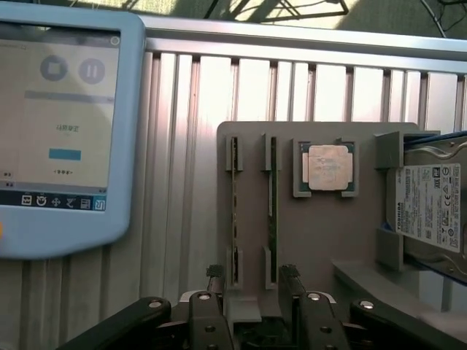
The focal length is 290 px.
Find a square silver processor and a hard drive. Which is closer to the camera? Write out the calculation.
Square silver processor: pixel (326, 166), depth ≈ 27.4 cm
Hard drive: pixel (430, 208), depth ≈ 22.1 cm
Comparison: 22.1 < 27.4
Closer to the camera: hard drive
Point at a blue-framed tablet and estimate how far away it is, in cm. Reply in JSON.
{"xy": [62, 124], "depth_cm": 25.2}
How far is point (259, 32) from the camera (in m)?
0.29
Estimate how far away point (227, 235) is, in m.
0.28
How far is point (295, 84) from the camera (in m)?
0.29
